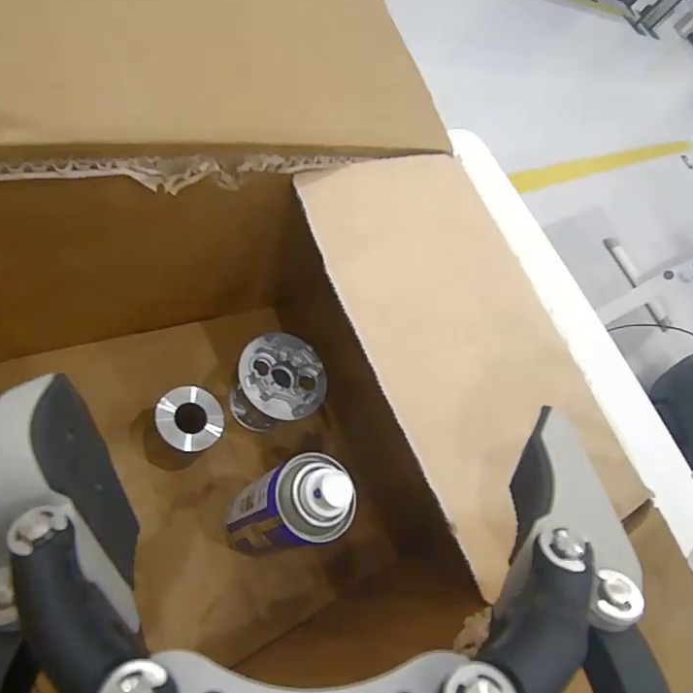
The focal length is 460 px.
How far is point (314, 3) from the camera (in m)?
0.25
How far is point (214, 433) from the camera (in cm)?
26.5
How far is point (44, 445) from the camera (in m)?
0.08
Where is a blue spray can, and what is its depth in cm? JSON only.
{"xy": [289, 508], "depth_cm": 21.7}
